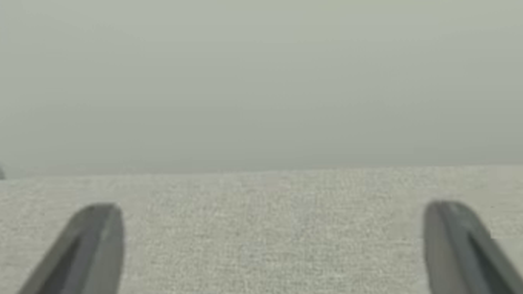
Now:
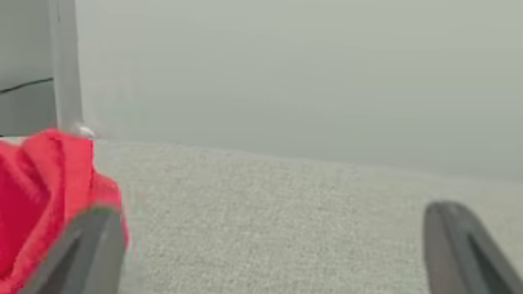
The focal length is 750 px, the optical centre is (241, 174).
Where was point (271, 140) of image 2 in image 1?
[173, 146]
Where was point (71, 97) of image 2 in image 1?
out of view
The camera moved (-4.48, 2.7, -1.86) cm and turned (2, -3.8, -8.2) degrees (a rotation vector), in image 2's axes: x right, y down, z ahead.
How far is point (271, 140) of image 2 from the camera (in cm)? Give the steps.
Same point in image 1: (173, 146)
Lens distortion: small
Without the rotation = (173, 146) rotated by (-2, 3.8, 8.2) degrees = (226, 166)
Disparity in x = 226 - 271 = -45 px
Pixels from centre = 226 - 241 = -15 px
Depth = (focal length * move right - pixels from centre * move ahead) / disparity = (750 * (-4.48) - (-15) * (-1.86)) / (-45) = (-3360 - 27.9) / (-45) = -3387.9 / (-45) = 75.3 cm
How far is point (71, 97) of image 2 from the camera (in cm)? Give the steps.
Same point in image 1: out of view, so can't triangulate
Depth by eye ≈ 79.3 cm
